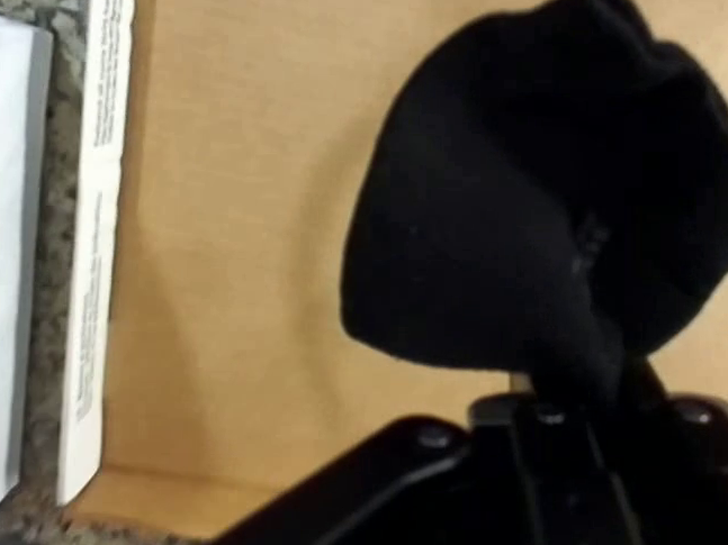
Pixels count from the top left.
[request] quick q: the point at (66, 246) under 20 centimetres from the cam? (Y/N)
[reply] N
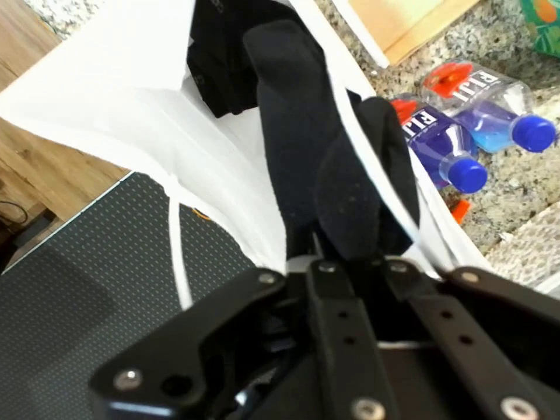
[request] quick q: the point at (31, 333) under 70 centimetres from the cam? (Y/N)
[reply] N
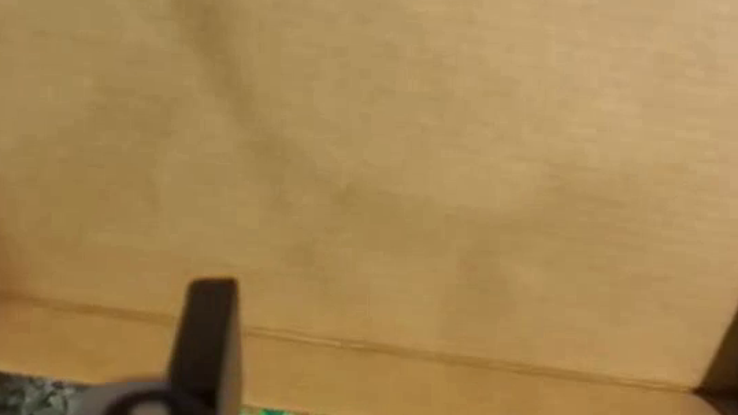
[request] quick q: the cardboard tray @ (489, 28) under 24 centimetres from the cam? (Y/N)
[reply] N
